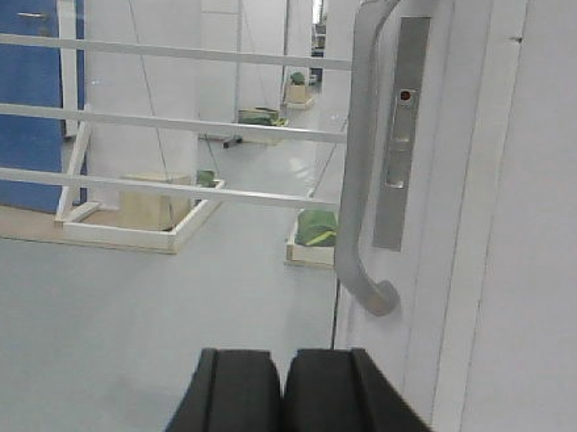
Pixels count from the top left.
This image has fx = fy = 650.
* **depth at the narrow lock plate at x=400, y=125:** 22.5 in
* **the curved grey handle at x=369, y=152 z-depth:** 21.5 in
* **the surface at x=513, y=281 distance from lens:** 23.6 in
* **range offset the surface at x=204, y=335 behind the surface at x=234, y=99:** 3.9 in
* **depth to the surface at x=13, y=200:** 25.6 in
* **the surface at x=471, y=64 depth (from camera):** 21.7 in
